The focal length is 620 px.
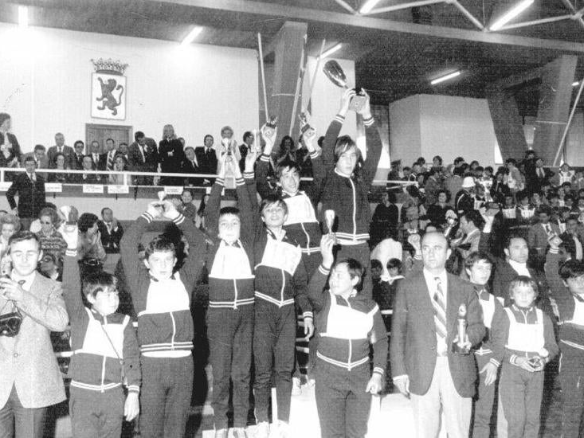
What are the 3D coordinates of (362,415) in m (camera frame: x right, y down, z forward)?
(0.47, 1.30, 4.14)

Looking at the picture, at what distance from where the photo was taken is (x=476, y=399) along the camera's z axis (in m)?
4.74

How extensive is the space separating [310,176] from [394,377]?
7.64 m

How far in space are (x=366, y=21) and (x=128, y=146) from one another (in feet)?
19.2

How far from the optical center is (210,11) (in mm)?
12432

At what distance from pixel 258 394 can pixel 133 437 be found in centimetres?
117

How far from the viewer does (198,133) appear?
1576 centimetres

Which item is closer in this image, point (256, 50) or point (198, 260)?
point (198, 260)

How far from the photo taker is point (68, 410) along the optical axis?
4.92 meters

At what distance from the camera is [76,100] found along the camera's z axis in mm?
14567

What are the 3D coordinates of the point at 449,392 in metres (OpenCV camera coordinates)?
(1.02, 1.12, 4.09)

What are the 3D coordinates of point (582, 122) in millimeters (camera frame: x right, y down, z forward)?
(10834, -3624, 23886)

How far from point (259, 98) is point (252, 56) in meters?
1.19

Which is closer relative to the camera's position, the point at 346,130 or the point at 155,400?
the point at 155,400

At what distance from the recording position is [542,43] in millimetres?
15411

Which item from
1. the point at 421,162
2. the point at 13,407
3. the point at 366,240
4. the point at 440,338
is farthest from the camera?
the point at 421,162

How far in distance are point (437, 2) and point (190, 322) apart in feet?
39.3

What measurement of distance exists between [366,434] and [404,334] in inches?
27.9

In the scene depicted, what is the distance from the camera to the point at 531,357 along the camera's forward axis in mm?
4722

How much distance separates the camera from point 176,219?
4289 mm

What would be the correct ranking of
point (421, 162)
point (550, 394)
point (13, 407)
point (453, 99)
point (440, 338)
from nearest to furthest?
1. point (13, 407)
2. point (440, 338)
3. point (550, 394)
4. point (421, 162)
5. point (453, 99)

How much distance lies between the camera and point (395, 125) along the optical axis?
864 inches

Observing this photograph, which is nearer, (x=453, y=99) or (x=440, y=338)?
(x=440, y=338)
